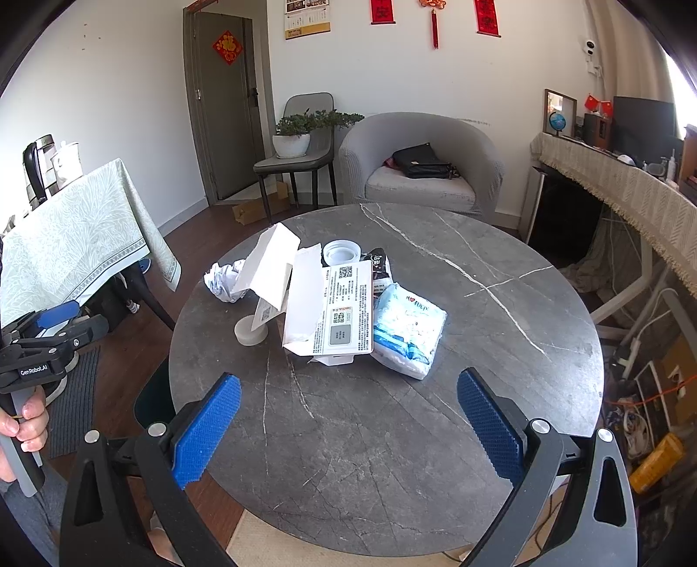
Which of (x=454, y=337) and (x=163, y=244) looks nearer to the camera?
(x=454, y=337)

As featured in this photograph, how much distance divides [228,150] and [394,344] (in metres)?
2.71

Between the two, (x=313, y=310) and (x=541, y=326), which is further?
(x=541, y=326)

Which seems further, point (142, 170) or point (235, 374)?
point (142, 170)

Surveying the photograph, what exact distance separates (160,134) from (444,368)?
7.886 ft

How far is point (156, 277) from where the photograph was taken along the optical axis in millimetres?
1305

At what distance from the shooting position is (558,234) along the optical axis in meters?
1.18

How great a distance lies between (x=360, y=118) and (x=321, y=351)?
1522mm

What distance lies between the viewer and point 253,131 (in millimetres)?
2351

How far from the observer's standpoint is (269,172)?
1322 mm

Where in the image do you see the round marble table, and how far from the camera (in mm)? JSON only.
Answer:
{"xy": [501, 332], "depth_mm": 220}

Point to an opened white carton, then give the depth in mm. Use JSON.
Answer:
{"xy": [336, 310], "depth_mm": 190}

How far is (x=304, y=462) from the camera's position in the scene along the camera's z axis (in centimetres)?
14.6

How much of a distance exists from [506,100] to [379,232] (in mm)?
1527

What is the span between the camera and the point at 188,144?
1.75 meters

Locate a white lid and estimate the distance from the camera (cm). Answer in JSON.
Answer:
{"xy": [342, 252], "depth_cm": 29.2}

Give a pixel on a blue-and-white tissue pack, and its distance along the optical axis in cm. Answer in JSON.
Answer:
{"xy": [410, 329], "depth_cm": 19.7}

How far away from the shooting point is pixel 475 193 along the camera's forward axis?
1.00 m

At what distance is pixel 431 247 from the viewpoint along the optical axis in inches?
13.45

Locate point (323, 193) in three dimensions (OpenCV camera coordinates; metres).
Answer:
(-0.175, -0.722, 1.827)

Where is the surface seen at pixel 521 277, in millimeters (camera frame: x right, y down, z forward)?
(217, -21, 284)
